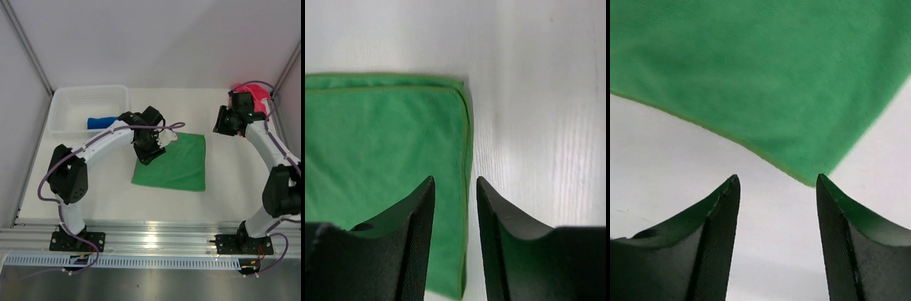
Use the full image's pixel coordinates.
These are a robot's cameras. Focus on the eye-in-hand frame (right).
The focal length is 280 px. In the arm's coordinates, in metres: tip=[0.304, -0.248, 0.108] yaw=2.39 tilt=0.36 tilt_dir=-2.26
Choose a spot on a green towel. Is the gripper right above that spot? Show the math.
Green towel: at (763, 58)
Going straight down, the gripper lands at: (779, 111)
Offset right in the picture ≈ -0.011 m
Offset up in the picture ≈ 0.044 m
Picture right, in the arm's axes = (cos(yaw), sin(yaw)) = (cos(2.39), sin(2.39)) = (-0.731, 0.683)
Picture up, in the arm's axes = (-sin(yaw), cos(yaw)) = (-0.683, -0.731)
Move = offset right × picture right + offset up × picture up = -0.011 × (-0.731, 0.683) + 0.044 × (-0.683, -0.731) = (-0.022, -0.040) m
Goal = tip + move = (0.304, -0.248) + (-0.022, -0.040) = (0.282, -0.288) m
Distance to move = √((-0.022)² + (-0.040)²) = 0.046 m
Lined up (within 0.02 m)? 0.046 ≥ 0.02, so no
